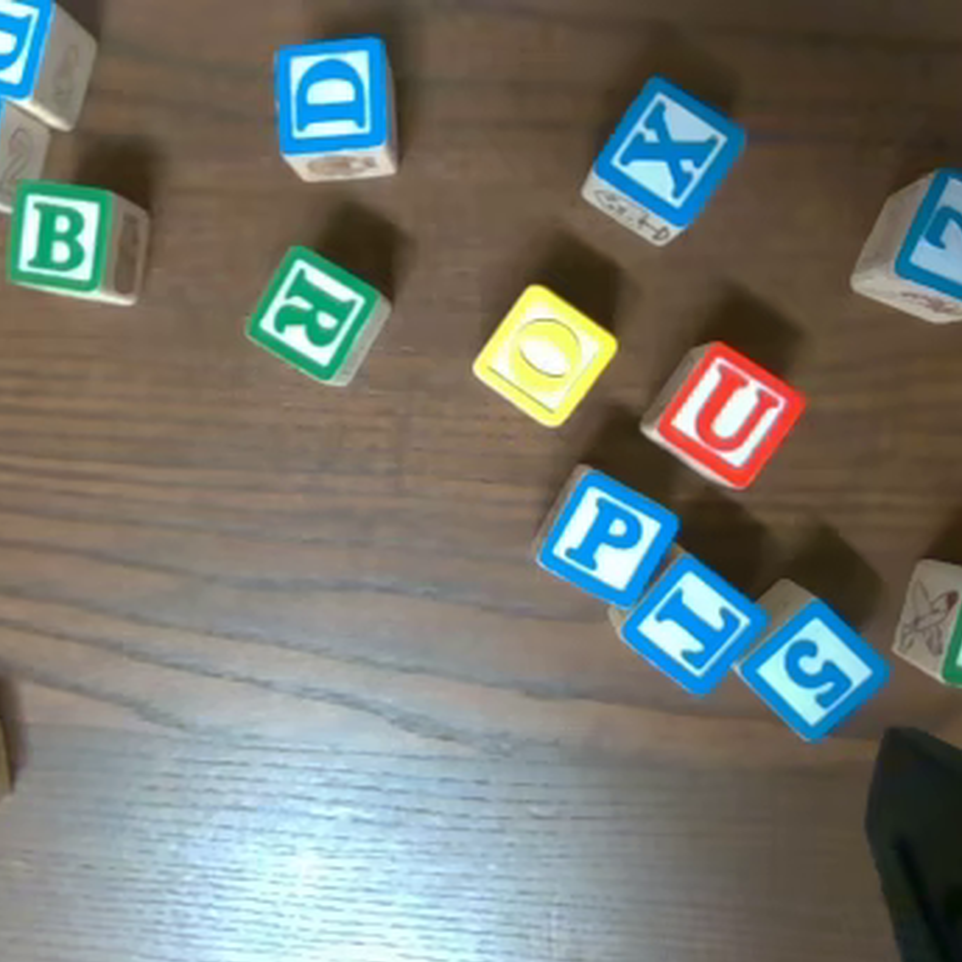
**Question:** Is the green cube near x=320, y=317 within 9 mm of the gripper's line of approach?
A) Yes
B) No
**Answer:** B

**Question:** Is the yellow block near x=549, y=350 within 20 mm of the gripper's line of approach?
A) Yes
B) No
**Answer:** B

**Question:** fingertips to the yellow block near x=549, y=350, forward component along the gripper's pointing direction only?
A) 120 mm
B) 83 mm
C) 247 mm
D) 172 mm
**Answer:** D

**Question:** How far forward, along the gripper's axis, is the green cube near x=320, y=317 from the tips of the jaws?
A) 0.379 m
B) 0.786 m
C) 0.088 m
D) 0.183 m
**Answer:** D

